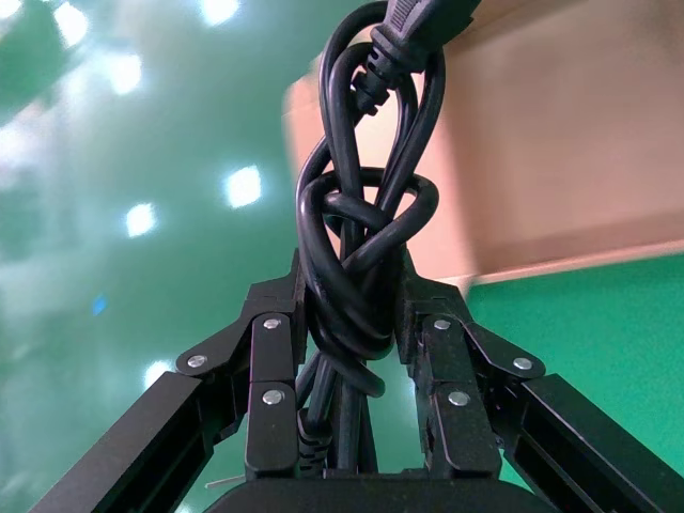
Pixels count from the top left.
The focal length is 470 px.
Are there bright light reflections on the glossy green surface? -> Yes, several bright reflections show on the green surface.
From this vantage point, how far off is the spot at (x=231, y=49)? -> About 58.3 cm
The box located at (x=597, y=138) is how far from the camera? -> About 37.2 cm
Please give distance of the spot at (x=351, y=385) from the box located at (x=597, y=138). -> About 32.7 cm
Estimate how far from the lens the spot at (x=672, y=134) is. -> About 34.6 cm
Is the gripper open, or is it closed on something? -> The gripper is closed around a bundled black cable.
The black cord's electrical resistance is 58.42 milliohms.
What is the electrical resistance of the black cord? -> 58.42 milliohms
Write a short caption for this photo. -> Robot gripper holding a bundled black power cord
